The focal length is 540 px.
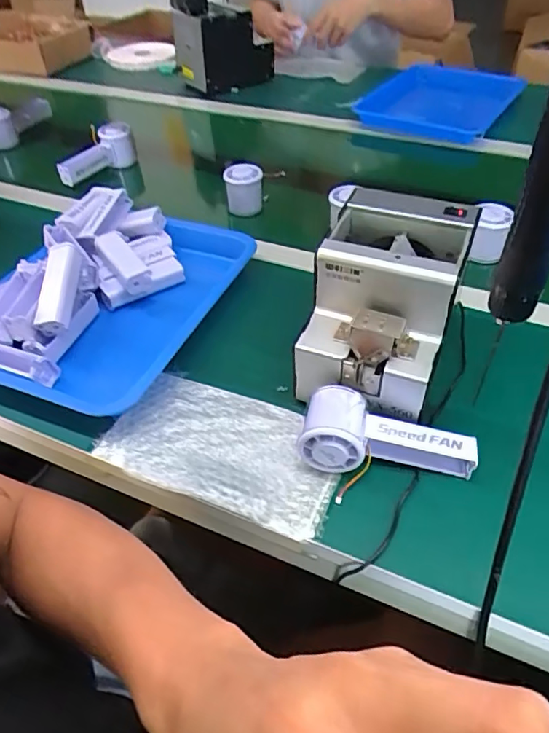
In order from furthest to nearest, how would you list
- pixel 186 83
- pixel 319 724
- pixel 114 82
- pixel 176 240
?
pixel 114 82, pixel 186 83, pixel 176 240, pixel 319 724

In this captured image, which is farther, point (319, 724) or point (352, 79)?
point (352, 79)

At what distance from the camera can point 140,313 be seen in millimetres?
688

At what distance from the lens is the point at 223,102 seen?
54.92 inches

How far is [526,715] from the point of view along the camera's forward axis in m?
0.125

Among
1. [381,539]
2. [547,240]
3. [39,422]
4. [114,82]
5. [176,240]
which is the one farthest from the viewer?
[114,82]

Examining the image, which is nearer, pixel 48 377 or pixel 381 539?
pixel 381 539

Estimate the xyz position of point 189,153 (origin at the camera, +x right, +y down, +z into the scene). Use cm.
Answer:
(-23.3, -58.5, 148.2)

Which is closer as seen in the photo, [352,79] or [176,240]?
[176,240]

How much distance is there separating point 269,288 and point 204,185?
35.44 inches

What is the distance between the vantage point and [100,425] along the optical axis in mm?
532

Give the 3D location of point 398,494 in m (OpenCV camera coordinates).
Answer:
(0.107, 0.110, 0.464)

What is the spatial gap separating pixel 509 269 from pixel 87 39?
68.88 inches

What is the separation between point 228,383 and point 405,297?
0.201 metres

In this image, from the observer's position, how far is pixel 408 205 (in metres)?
0.506

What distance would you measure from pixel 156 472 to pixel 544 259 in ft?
1.165

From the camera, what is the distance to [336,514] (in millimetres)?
450

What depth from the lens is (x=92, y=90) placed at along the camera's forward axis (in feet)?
5.751

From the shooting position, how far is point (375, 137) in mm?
1062

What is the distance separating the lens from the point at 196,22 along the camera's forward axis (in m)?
1.093

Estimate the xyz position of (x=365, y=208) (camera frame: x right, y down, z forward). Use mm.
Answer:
(88, -152, 519)

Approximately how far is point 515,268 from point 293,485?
0.249 metres

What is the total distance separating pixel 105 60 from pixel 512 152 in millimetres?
1299
